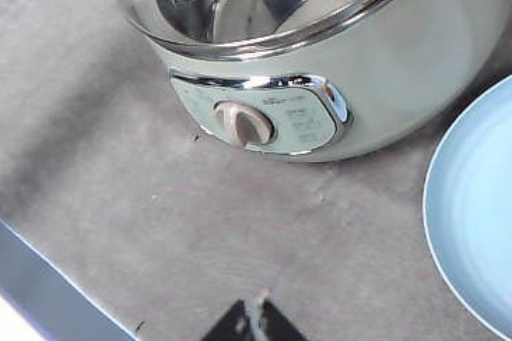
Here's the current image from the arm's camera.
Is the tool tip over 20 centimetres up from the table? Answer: yes
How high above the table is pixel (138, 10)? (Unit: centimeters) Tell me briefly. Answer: It's 12.5 centimetres up.
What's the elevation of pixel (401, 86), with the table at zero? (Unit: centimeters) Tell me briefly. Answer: Its height is 7.1 centimetres.
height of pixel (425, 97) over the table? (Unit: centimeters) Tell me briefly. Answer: Its height is 4.9 centimetres.
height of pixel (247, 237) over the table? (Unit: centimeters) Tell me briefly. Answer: It's 0.0 centimetres up.
